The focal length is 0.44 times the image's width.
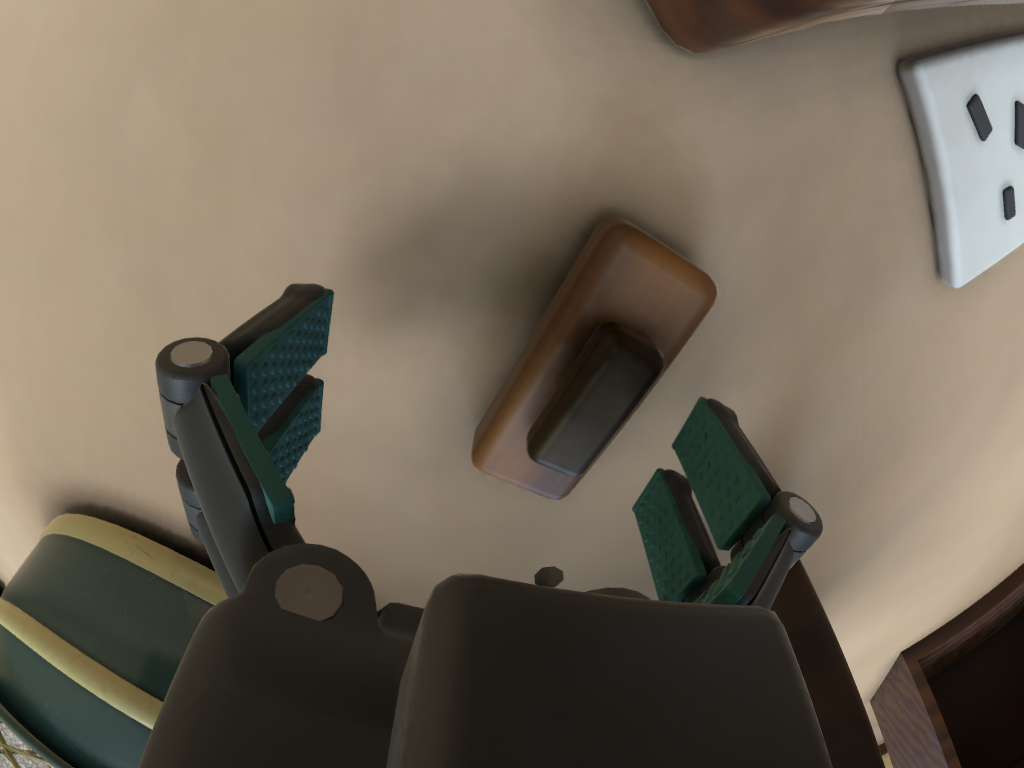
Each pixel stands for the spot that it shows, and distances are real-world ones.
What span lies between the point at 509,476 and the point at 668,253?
110 mm

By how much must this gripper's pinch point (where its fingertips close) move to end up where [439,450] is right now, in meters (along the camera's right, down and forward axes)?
(-0.034, 0.024, 0.085)

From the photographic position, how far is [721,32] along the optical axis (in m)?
0.091

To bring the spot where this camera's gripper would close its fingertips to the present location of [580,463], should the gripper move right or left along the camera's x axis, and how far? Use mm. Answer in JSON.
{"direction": "right", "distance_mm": 28}

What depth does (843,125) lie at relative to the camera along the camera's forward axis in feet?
0.434

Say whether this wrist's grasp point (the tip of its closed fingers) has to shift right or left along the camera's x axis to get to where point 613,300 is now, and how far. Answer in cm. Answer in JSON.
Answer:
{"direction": "right", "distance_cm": 3.7}

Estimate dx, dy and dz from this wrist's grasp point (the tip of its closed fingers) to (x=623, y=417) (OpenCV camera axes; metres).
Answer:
(0.041, 0.002, 0.015)

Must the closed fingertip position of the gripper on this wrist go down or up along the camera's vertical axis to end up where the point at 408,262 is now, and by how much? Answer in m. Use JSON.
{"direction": "up", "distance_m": 0.059}

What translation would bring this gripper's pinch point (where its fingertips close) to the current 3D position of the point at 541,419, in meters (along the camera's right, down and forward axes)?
(0.013, 0.004, 0.025)

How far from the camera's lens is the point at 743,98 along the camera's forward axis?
0.439 ft

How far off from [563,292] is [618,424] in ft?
0.169

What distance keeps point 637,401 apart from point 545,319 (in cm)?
4.7

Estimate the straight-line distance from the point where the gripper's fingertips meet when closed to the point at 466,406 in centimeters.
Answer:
7.4

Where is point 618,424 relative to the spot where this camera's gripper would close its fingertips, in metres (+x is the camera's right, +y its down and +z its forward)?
(0.040, 0.005, 0.017)

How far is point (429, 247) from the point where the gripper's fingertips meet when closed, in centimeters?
7.8

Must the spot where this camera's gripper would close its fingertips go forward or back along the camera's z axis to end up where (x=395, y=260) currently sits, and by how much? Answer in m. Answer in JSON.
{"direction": "forward", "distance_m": 0.037}

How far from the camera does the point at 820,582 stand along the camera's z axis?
0.289m

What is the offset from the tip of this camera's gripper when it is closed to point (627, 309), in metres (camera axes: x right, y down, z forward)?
(0.043, -0.035, 0.014)

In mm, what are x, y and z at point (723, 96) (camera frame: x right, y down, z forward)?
(82, -111, 134)

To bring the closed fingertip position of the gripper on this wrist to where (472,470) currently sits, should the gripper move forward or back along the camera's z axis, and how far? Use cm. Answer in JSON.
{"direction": "forward", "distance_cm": 9.1}
